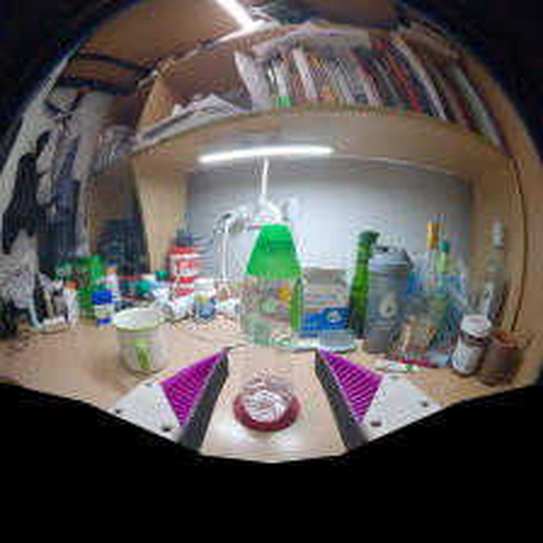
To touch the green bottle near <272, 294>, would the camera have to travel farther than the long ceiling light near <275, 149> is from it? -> no
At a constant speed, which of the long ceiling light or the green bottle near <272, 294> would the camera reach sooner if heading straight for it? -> the green bottle
